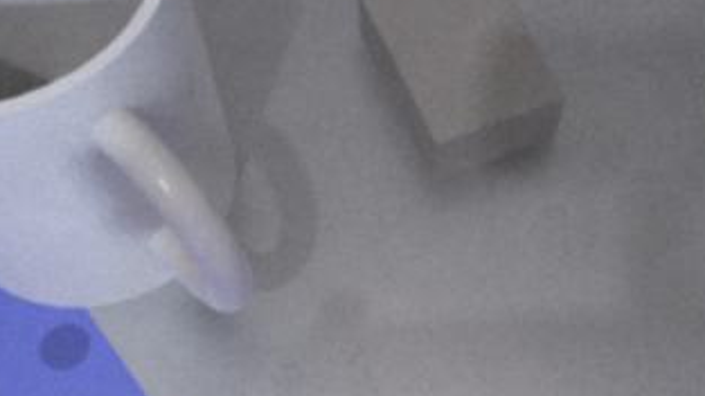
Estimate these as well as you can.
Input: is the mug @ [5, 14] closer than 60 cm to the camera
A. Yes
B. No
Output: A. Yes
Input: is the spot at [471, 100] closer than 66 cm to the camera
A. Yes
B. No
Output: A. Yes
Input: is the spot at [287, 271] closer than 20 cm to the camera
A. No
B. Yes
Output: A. No
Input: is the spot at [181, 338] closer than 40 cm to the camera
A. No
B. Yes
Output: B. Yes
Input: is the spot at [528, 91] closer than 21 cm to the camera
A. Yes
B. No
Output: B. No
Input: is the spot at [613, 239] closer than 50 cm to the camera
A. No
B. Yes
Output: B. Yes
